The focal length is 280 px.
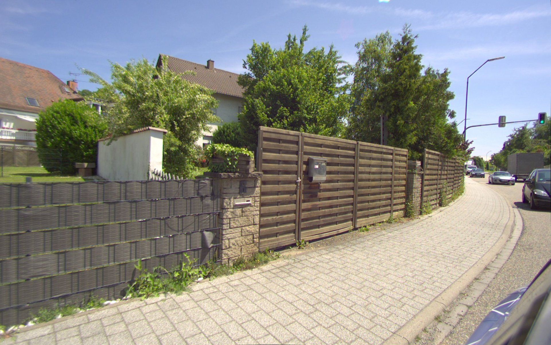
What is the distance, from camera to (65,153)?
13.6 meters

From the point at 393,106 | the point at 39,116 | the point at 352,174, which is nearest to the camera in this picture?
the point at 352,174

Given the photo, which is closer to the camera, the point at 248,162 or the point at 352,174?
the point at 248,162

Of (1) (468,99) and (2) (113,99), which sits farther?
(1) (468,99)

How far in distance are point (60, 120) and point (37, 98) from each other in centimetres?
3098

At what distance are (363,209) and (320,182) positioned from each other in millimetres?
1712

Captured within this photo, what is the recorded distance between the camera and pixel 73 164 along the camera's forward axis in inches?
539

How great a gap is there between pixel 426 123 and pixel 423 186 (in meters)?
2.66

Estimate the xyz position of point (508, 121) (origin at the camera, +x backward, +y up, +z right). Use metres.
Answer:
(-26.72, 4.33, 22.20)

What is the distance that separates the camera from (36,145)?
13350 millimetres

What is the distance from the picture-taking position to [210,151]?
12.5ft

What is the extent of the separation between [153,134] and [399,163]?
241 inches

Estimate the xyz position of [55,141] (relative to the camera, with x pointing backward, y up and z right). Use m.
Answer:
(-13.30, 1.24, -10.11)

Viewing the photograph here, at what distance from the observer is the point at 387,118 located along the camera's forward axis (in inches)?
337

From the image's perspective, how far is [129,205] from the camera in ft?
9.61

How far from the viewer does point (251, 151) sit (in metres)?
4.02

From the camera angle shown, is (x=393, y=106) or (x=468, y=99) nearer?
(x=393, y=106)

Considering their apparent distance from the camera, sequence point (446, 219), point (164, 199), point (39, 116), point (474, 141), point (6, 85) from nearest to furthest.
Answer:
point (164, 199), point (446, 219), point (39, 116), point (474, 141), point (6, 85)

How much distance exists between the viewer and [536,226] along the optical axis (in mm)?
7583

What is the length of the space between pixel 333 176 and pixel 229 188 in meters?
2.49

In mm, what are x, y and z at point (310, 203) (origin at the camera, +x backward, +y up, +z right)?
(-5001, -572, 676)

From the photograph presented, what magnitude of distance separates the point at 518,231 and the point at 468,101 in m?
19.2

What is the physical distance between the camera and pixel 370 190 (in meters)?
6.51
